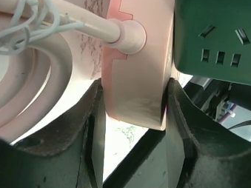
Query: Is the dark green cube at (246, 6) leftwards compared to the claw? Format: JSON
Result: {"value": false}
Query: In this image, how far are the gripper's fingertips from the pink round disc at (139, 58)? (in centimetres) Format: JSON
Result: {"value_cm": 3.2}
